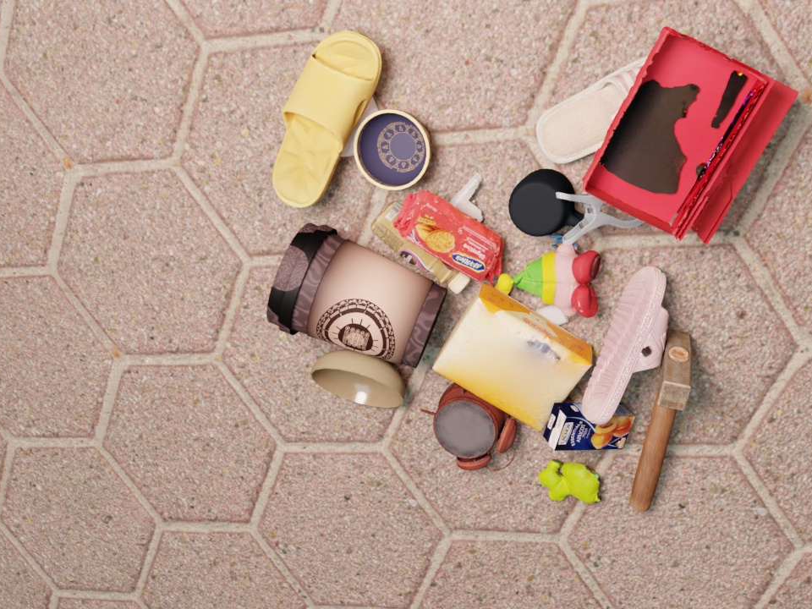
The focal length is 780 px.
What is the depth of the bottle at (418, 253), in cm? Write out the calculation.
Opposite edges: (380, 211), (458, 294)
Real size parallel to the image plane ≈ 17.0 cm
Size in pixels = √((458 − 380)² + (294 − 211)²) = 114 px
Depth = focal length × real size ÷ size in pixels = 780 × 17.0 ÷ 114 = 116.3 cm
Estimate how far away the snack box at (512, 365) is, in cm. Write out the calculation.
Opposite edges: (457, 322), (571, 391)
Real size parallel to the image plane ≈ 20.0 cm
Size in pixels = √((571 − 457)² + (391 − 322)²) = 133 px
Depth = focal length × real size ÷ size in pixels = 780 × 20.0 ÷ 133 = 117.3 cm
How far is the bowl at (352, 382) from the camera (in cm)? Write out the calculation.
Opposite edges: (312, 367), (404, 394)
Real size parallel to the image plane ≈ 15.2 cm
Size in pixels = √((404 − 312)² + (394 − 367)²) = 96 px
Depth = focal length × real size ÷ size in pixels = 780 × 15.2 ÷ 96 = 123.5 cm
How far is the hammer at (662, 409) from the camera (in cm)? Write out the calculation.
Opposite edges: (686, 332), (643, 512)
Real size parallel to the image plane ≈ 27.4 cm
Size in pixels = √((686 − 643)² + (512 − 332)²) = 185 px
Depth = focal length × real size ÷ size in pixels = 780 × 27.4 ÷ 185 = 115.5 cm
